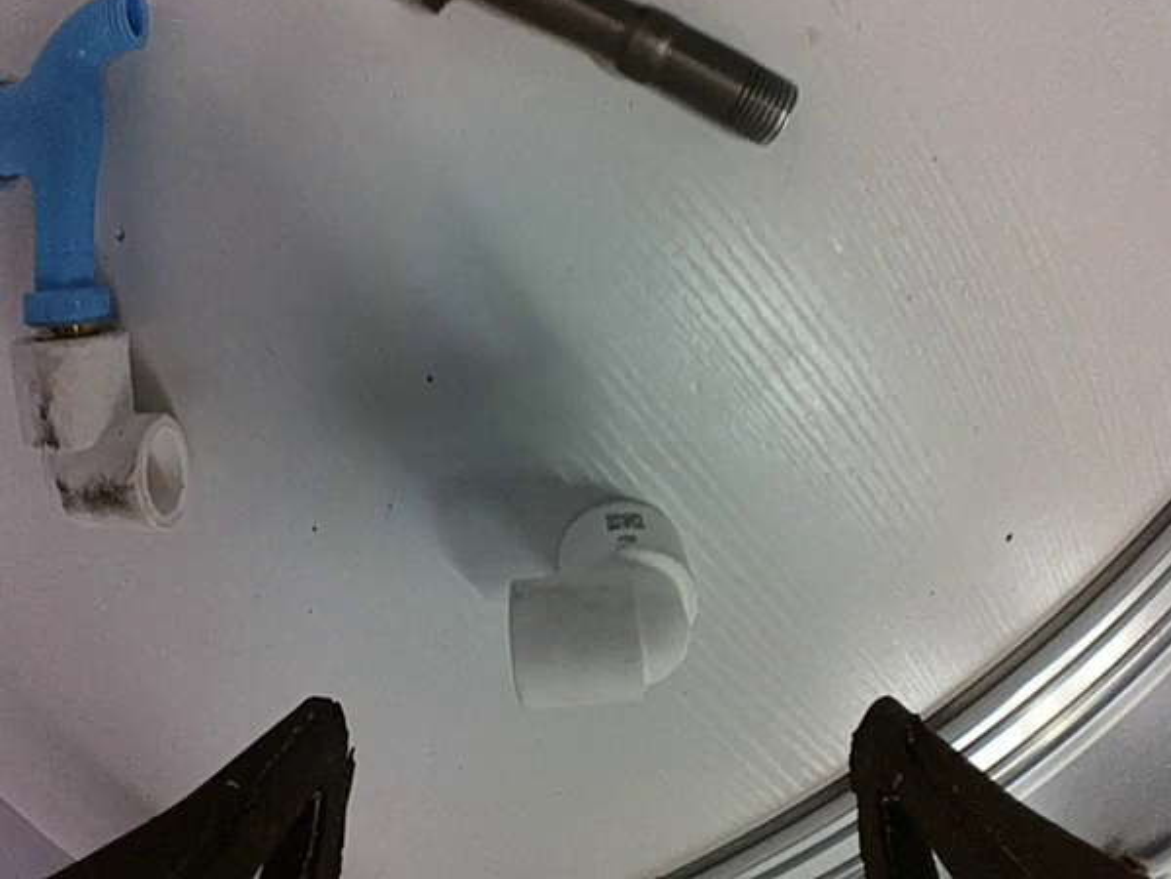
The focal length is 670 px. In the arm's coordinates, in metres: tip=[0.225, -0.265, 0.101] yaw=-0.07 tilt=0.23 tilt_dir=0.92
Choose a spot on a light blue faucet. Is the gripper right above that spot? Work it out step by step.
Light blue faucet: pixel (67, 79)
Going straight down, the gripper lands at: (566, 489)
Offset right in the image ≈ -0.136 m
Offset up in the image ≈ 0.128 m
Image right, in the arm's axes = (cos(yaw), sin(yaw)) = (cos(-0.07), sin(-0.07)) = (0.998, -0.070)
Image up, in the arm's axes = (-sin(yaw), cos(yaw)) = (0.070, 0.998)
Move = offset right × image right + offset up × image up = -0.136 × (0.998, -0.070) + 0.128 × (0.070, 0.998) = (-0.127, 0.137) m
Goal = tip + move = (0.225, -0.265) + (-0.127, 0.137) = (0.098, -0.128) m
Length of the move = √((-0.127)² + 0.137²) = 0.187 m
Lined up (within 0.02 m)? 0.187 ≥ 0.02, so no
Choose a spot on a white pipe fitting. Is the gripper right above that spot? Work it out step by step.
White pipe fitting: pixel (114, 460)
Going straight down, the gripper lands at: (566, 489)
Offset right in the image ≈ -0.125 m
Offset up in the image ≈ 0.022 m
Image right, in the arm's axes = (cos(yaw), sin(yaw)) = (cos(-0.07), sin(-0.07)) = (0.998, -0.070)
Image up, in the arm's axes = (-sin(yaw), cos(yaw)) = (0.070, 0.998)
Move = offset right × image right + offset up × image up = -0.125 × (0.998, -0.070) + 0.022 × (0.070, 0.998) = (-0.123, 0.031) m
Goal = tip + move = (0.225, -0.265) + (-0.123, 0.031) = (0.102, -0.234) m
Length of the move = √((-0.123)² + 0.031²) = 0.127 m
Lined up (within 0.02 m)? 0.127 ≥ 0.02, so no
